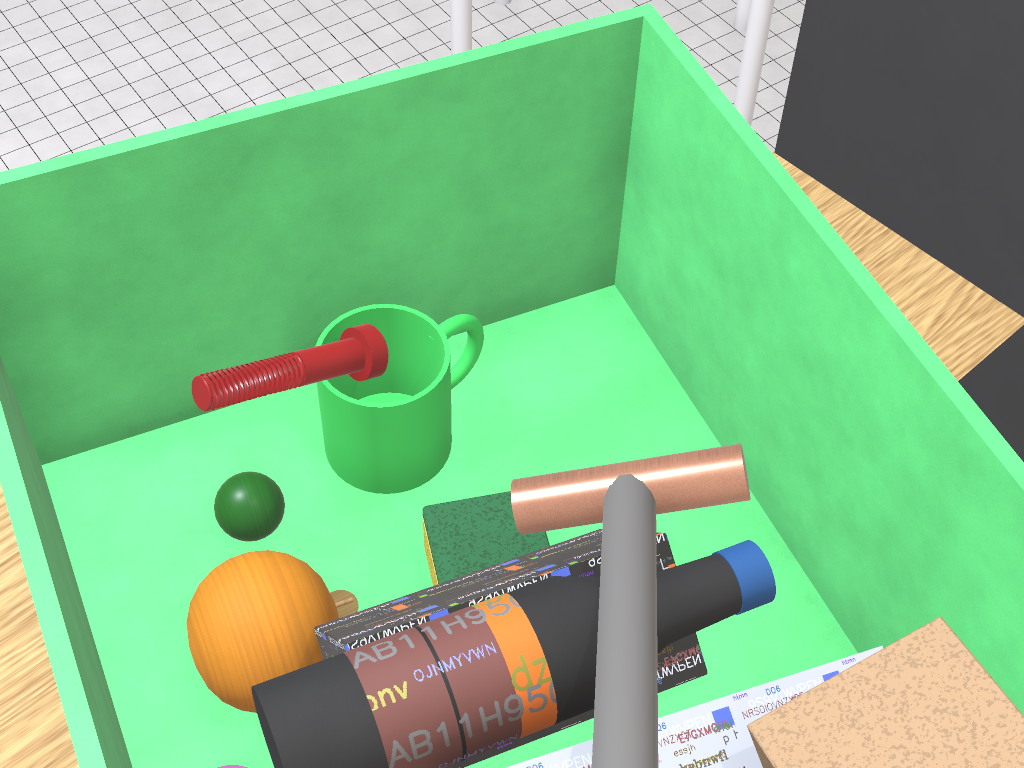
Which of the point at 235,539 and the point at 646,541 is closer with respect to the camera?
the point at 646,541

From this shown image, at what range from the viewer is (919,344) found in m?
0.676

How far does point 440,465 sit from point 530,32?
1.544 metres

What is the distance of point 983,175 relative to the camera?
1140 millimetres

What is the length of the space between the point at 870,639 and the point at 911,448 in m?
0.147

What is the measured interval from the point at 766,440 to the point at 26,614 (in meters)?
0.426

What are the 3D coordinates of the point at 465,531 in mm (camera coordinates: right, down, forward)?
(-26, 81, 821)

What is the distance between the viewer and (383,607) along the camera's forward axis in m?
0.737

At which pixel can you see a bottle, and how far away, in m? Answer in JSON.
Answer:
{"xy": [483, 670], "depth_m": 0.613}

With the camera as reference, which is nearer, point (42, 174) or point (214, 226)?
point (42, 174)

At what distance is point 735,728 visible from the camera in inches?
24.22

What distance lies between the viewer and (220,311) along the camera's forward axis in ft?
2.814

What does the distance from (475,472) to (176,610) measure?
0.628ft

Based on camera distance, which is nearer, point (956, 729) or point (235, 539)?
point (956, 729)

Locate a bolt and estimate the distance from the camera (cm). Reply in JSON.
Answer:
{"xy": [295, 369], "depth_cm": 80.4}

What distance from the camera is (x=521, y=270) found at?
0.943 metres

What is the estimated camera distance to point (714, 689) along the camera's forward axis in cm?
80.5

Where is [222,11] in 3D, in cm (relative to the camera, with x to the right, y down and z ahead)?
(-45.3, -58.3, 233.0)

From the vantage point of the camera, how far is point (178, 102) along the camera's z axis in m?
2.190
